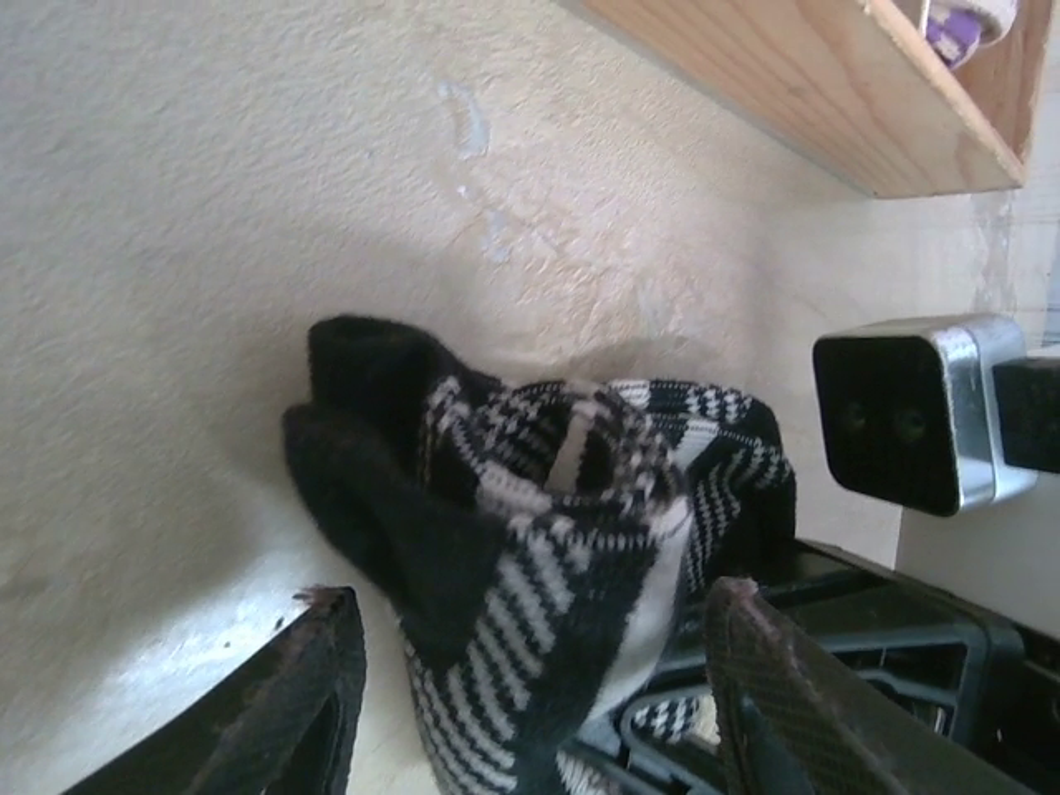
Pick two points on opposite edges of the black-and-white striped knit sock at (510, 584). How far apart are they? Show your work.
Actual span ~ 5.3 cm
Edge pixels: (320, 527), (667, 632)
Apparent span = sqrt((667 - 320)**2 + (632 - 527)**2) = 363 px
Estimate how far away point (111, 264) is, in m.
0.09
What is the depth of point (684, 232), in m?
0.17
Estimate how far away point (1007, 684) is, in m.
0.12
